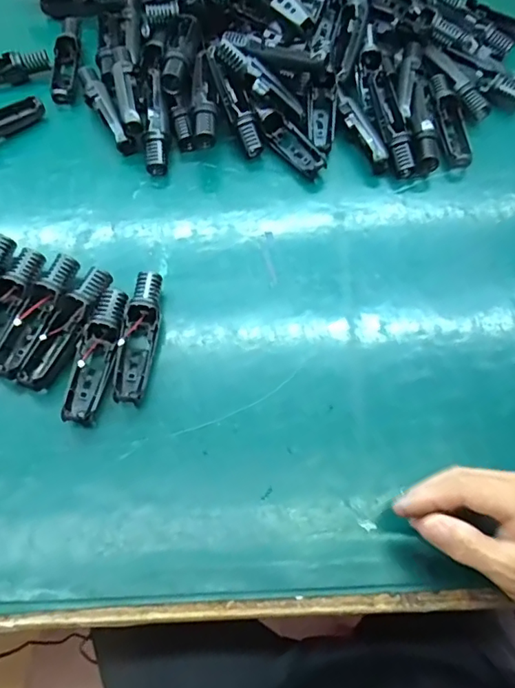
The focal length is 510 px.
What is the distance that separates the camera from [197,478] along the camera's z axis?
416mm

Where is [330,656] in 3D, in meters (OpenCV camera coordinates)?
(0.077, 0.332, 0.537)

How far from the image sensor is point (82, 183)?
1.793 feet

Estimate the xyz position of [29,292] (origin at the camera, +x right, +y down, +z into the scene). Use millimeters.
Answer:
(-205, -46, 456)

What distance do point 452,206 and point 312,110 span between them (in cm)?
18.8

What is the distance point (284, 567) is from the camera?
15.18 inches

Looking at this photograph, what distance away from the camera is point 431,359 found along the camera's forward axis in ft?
1.50

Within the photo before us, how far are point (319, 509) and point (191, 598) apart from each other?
117 mm

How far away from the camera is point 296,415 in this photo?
440mm

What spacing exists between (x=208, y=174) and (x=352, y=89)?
0.621 feet

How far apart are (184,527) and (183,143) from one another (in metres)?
0.40

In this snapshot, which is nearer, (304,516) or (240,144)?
(304,516)

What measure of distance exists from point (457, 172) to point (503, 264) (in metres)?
0.13

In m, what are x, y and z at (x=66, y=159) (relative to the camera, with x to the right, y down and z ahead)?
(-0.214, -0.206, 0.566)

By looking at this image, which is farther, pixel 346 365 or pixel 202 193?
pixel 202 193

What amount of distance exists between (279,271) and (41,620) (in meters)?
0.35

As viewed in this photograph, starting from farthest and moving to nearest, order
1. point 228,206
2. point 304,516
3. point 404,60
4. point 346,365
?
point 404,60
point 228,206
point 346,365
point 304,516

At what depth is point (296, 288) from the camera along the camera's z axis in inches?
19.31

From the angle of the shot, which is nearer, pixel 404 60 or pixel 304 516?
pixel 304 516

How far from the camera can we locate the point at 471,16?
62.8 centimetres

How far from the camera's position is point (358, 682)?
46.9cm

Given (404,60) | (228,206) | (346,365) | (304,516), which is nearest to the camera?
(304,516)

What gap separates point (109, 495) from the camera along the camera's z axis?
1.337 feet
